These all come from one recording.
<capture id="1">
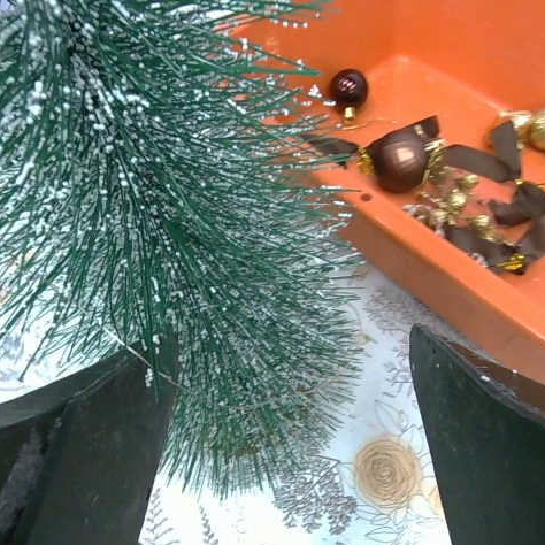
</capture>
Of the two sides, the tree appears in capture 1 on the left.
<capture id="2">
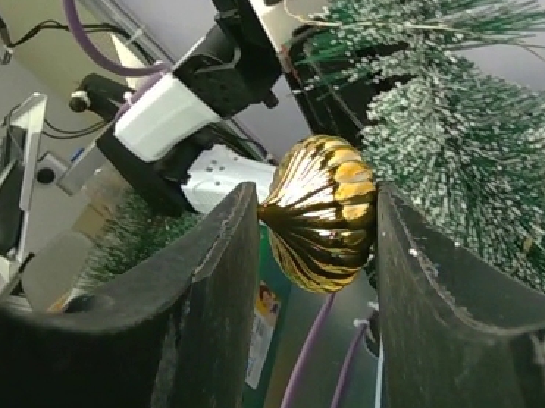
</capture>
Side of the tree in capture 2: right.
